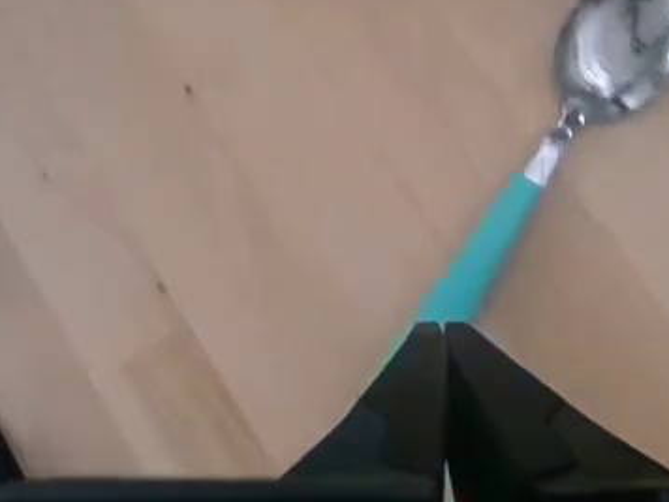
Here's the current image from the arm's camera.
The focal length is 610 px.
- the depth at the surface at (171, 100)?
[A] 235 mm
[B] 464 mm
- A
- Taking depth into account, what's the distance between the surface at (470, 247) and the surface at (171, 100)?
[A] 127 mm
[B] 64 mm
- A
- Which of these two is further from the camera: the surface at (453, 367), the surface at (365, 245)?
[A] the surface at (453, 367)
[B] the surface at (365, 245)
- B
- Give me the direct distance from the surface at (399, 232) to the surface at (453, 367).
[A] 59 mm
[B] 123 mm
- B
- Who's closer to the camera, the surface at (470, 247) or the surface at (171, 266)?
[A] the surface at (470, 247)
[B] the surface at (171, 266)
- A
- depth from camera for the surface at (376, 61)
[A] 429 mm
[B] 212 mm
- B
- Estimate depth: the surface at (399, 232).
[A] 208 mm
[B] 109 mm
- A
